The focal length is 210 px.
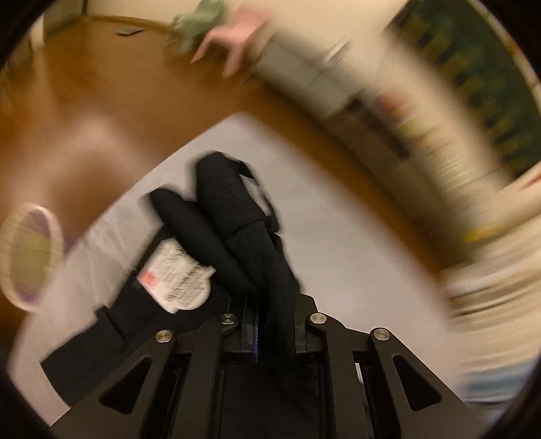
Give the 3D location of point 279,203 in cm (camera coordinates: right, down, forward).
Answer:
(1.8, -3.0, 30.8)

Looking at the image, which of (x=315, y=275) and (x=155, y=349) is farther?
(x=315, y=275)

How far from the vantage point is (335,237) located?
0.323 metres

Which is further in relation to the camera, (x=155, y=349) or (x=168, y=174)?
(x=168, y=174)

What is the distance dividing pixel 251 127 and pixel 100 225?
29.3cm

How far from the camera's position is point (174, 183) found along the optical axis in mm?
257

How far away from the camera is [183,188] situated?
0.852 ft

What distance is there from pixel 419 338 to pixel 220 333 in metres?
0.486

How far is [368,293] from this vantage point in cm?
30.9

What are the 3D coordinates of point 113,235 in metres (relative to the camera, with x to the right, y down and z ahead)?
(-0.189, 0.013, 0.205)

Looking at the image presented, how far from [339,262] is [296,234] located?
84mm

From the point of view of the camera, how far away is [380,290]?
0.320 meters

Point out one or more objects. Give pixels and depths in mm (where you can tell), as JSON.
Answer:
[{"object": "round pale disc", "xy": [30, 253]}, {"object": "white sheet", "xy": [338, 236], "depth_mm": 326}, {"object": "white care label", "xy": [179, 274]}, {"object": "black garment", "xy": [230, 209]}, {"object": "pink stool", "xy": [236, 36]}]

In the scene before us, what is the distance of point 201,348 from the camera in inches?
2.20

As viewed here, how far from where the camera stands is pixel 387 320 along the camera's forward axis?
0.303 metres

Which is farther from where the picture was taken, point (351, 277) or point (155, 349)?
point (351, 277)

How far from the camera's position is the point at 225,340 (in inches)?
2.58

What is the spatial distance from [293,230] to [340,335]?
0.241 metres
